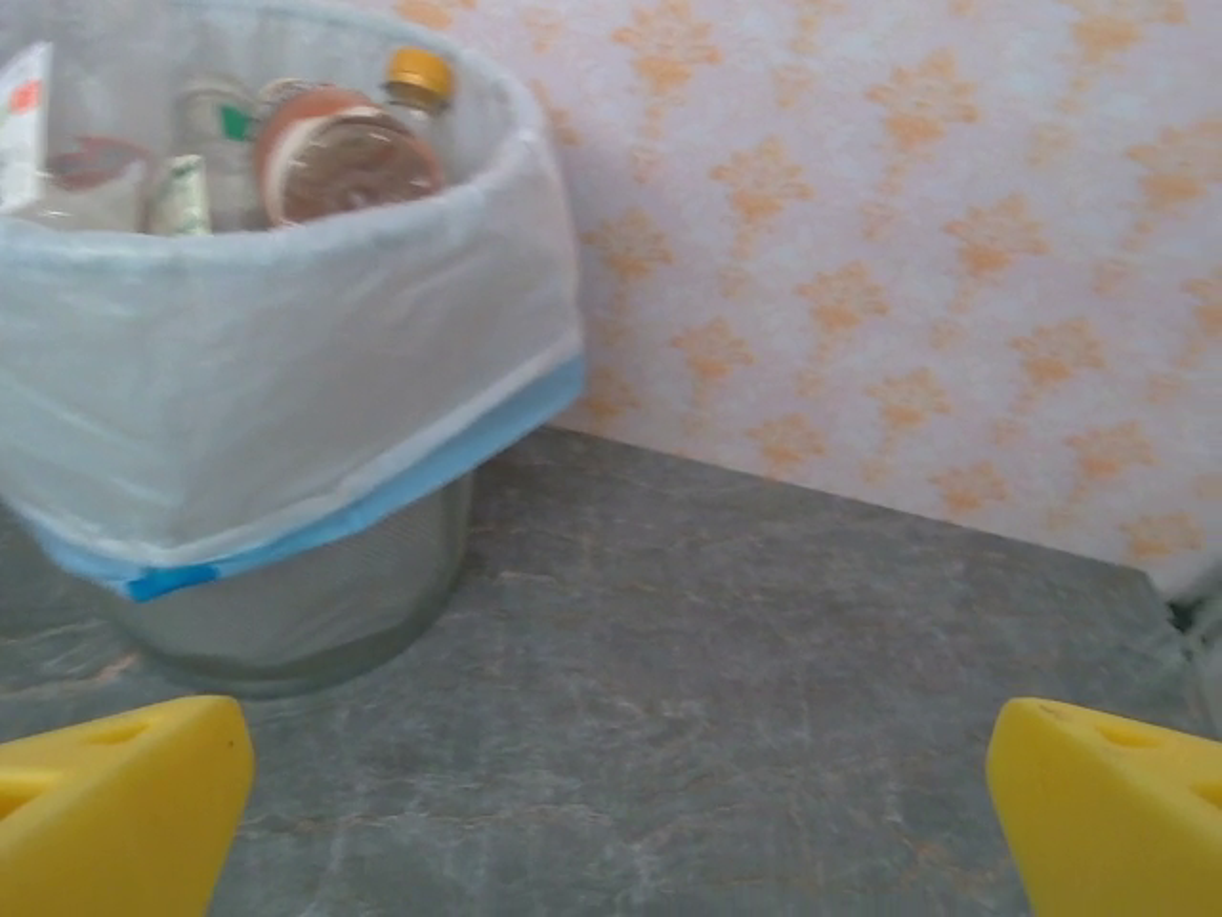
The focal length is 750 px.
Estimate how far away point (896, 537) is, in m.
0.560
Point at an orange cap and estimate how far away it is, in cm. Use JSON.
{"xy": [417, 75], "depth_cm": 35.2}
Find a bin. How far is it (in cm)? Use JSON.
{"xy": [287, 394], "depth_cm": 24.2}
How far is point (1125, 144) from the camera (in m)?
0.395
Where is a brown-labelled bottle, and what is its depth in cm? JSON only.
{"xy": [350, 165], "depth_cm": 24.0}
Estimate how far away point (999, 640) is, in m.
0.503
